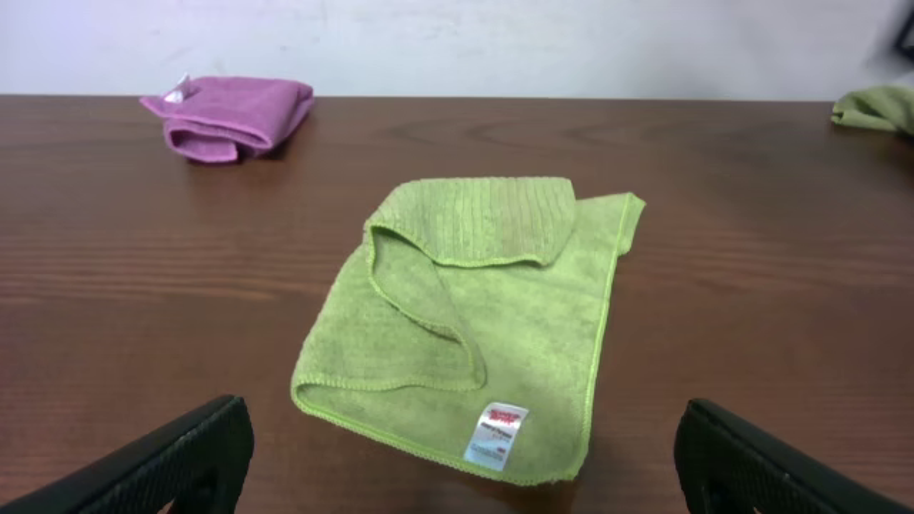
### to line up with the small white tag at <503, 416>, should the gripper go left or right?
right

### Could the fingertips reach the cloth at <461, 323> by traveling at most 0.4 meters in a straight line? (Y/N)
Y.

